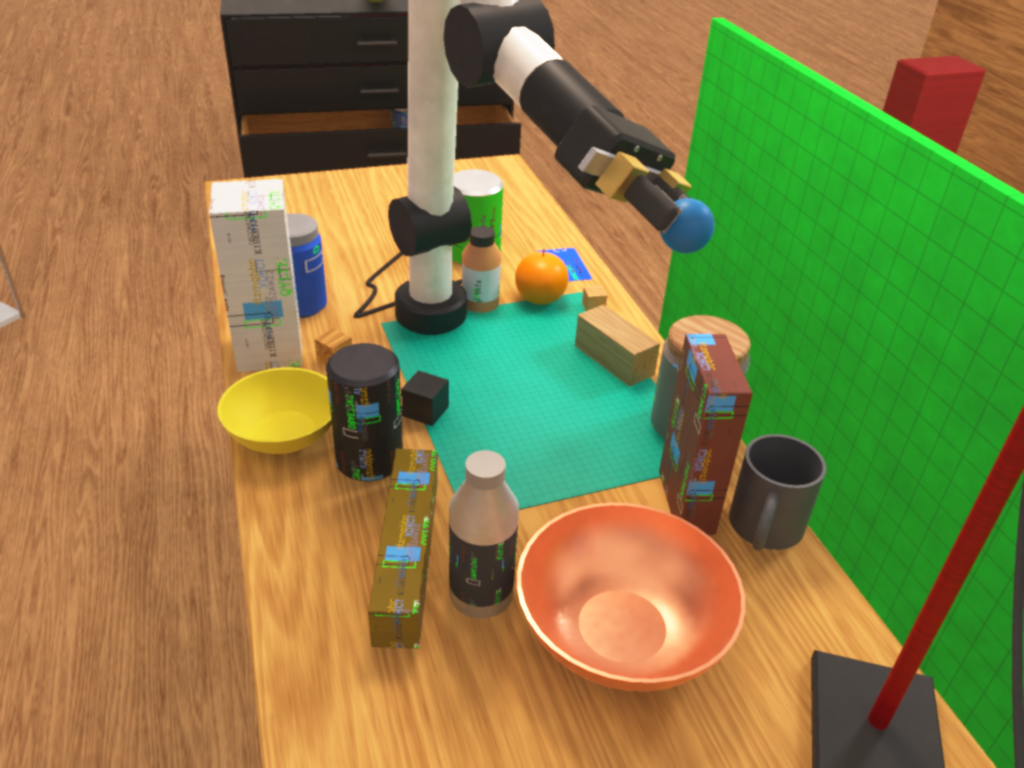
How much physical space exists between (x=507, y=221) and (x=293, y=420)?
1.704 ft

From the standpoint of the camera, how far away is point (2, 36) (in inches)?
157.49

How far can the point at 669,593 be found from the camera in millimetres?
756

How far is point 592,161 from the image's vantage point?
2.082ft

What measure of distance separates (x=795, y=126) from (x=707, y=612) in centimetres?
84.2

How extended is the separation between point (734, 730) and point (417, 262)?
1.965ft

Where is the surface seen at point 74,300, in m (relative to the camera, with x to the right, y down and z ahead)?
(-1.140, -0.218, 2.324)

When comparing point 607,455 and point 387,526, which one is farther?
point 607,455

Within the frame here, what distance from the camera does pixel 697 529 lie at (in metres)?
0.751

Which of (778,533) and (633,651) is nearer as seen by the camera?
(633,651)

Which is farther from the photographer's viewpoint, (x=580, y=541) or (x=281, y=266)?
(x=281, y=266)

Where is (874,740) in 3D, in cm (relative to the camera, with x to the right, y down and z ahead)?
(26.3, 25.9, 64.7)

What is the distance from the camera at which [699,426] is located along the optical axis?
0.744 meters

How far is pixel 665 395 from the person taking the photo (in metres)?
0.892

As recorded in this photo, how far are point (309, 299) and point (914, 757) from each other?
2.528 feet

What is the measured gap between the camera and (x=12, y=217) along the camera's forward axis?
2666 millimetres

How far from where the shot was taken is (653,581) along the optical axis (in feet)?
2.510
